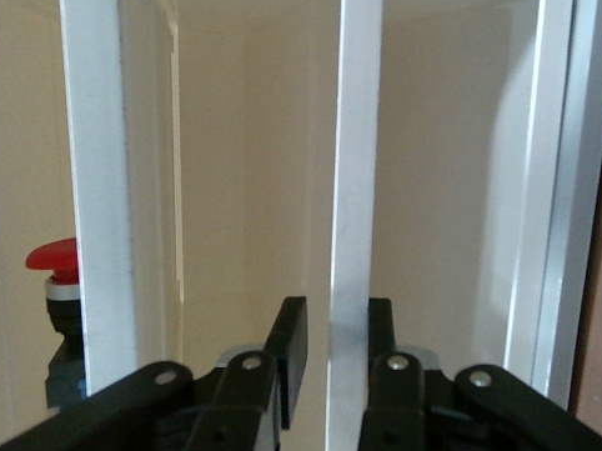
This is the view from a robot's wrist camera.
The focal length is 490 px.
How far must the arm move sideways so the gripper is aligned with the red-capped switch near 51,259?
0.096 m left
